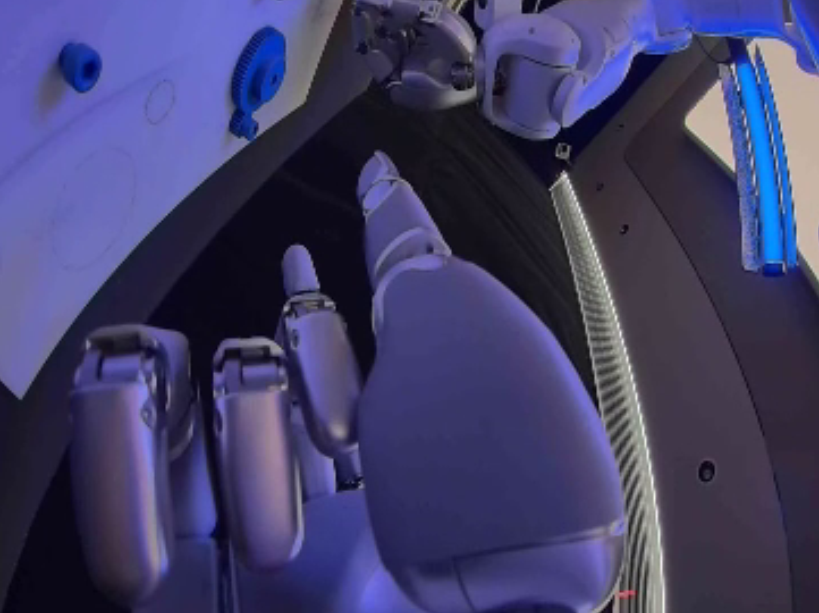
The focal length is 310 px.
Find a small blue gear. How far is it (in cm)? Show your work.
Location: (262, 69)
Edge pixels: (235, 132), (276, 31)
Apparent size = sqrt((276 - 235)^2 + (132 - 31)^2) = 109 px
Physical size: about 7.6 cm
Depth = focal length * physical size / apparent size = 310 * 7.6 / 109 = 21.6 cm
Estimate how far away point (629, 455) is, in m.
1.153
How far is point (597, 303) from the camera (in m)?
1.694
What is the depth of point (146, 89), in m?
0.119
